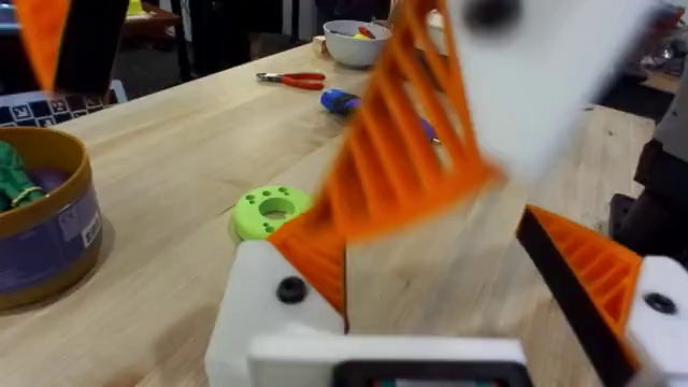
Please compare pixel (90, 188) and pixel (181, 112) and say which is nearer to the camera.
pixel (90, 188)
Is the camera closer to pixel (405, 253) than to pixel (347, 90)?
yes
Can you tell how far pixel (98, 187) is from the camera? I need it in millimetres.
452 mm
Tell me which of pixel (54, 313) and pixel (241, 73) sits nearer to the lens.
pixel (54, 313)
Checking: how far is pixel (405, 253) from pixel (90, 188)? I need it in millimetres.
296 mm
